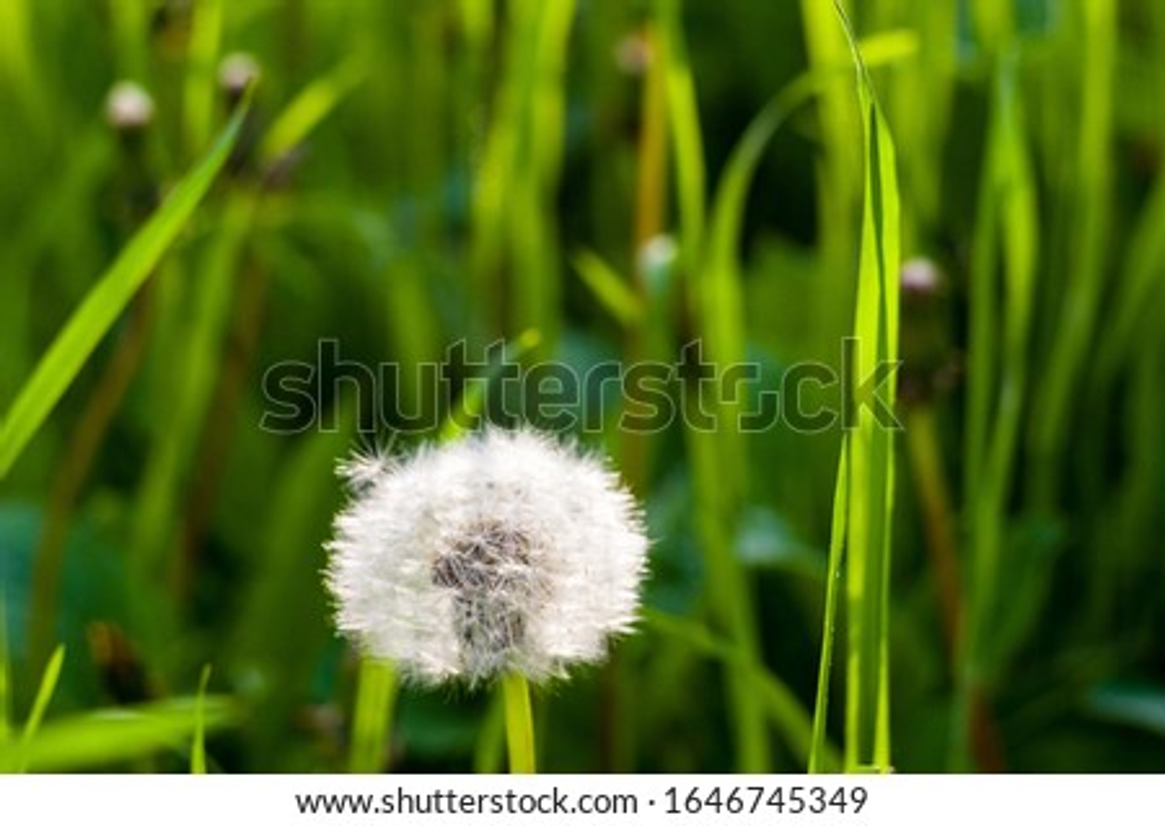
Quick one: is the white dandelion puff under 0.081 metres wide?
=> yes
For my depth test, please say which of the white dandelion puff and the grass stalk at 371,718 is the farther object.
=> Between the white dandelion puff and the grass stalk at 371,718, the greater distance from the camera belongs to the grass stalk.
How broad is the dandelion stem at 519,723?
=> Side to side, the width of the dandelion stem at 519,723 is about 0.004 metres.
Roughly how far is the dandelion stem at 519,723 from the white dandelion puff at 485,558 in the actual scene?
=> The white dandelion puff at 485,558 lies at a distance from the dandelion stem at 519,723 of about 0.024 metres.
